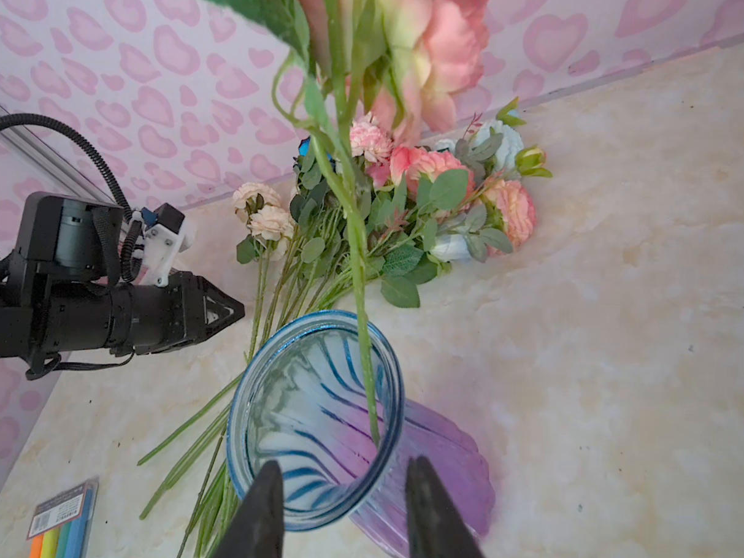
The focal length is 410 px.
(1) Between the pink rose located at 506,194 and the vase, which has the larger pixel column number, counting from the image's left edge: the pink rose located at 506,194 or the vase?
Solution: the pink rose
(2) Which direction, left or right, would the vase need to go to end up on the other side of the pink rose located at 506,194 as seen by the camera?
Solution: right
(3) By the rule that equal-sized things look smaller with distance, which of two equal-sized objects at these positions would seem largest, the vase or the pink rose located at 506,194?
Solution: the vase
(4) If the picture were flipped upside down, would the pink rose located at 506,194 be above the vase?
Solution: no
